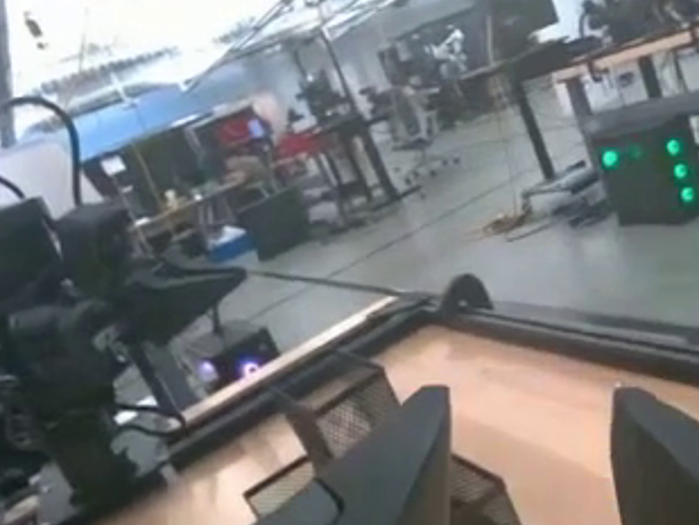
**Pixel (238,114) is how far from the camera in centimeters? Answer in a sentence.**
The depth is 518.8 centimeters.

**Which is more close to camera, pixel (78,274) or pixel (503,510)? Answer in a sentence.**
It looks like pixel (503,510) is nearer.

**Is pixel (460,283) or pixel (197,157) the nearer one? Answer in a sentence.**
The closer one is pixel (460,283).

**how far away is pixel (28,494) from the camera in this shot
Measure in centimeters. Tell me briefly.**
Depth: 82.4 centimeters.

